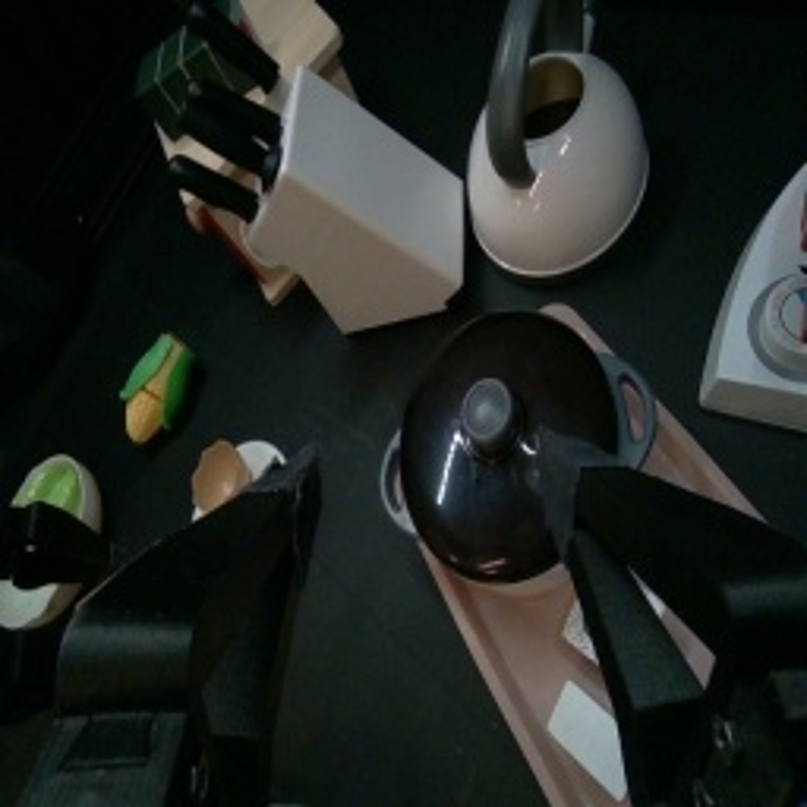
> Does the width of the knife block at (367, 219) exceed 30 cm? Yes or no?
no
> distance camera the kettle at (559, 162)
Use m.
0.305 m or so.
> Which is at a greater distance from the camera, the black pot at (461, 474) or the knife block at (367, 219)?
I think the knife block.
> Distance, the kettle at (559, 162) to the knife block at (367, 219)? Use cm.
Just about 12.4 cm.
